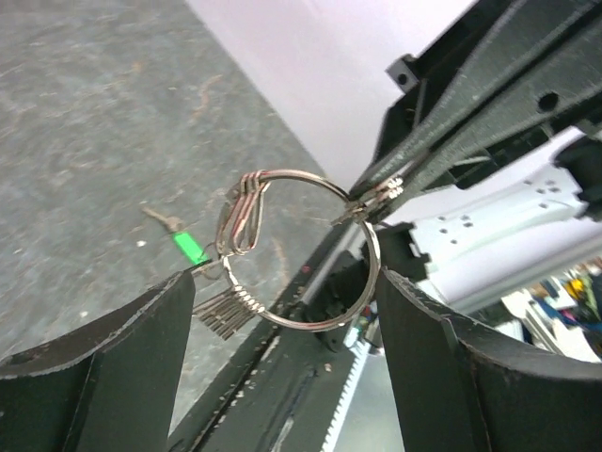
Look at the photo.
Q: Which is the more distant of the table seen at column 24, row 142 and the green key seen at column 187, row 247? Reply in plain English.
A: When the table seen at column 24, row 142 and the green key seen at column 187, row 247 are compared by camera distance, the farther is the green key.
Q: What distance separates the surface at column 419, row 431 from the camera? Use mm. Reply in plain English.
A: The distance from the camera to the surface at column 419, row 431 is 100 mm.
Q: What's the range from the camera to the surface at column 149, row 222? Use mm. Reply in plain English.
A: Seen from the camera, the surface at column 149, row 222 lies at a depth of 436 mm.
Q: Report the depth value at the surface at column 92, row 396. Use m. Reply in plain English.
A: Along the camera's viewing axis, the surface at column 92, row 396 is 0.07 m out.
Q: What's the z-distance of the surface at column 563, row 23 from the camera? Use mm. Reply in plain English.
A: The surface at column 563, row 23 appears at a camera distance of 153 mm.
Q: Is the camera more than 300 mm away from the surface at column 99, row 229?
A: yep
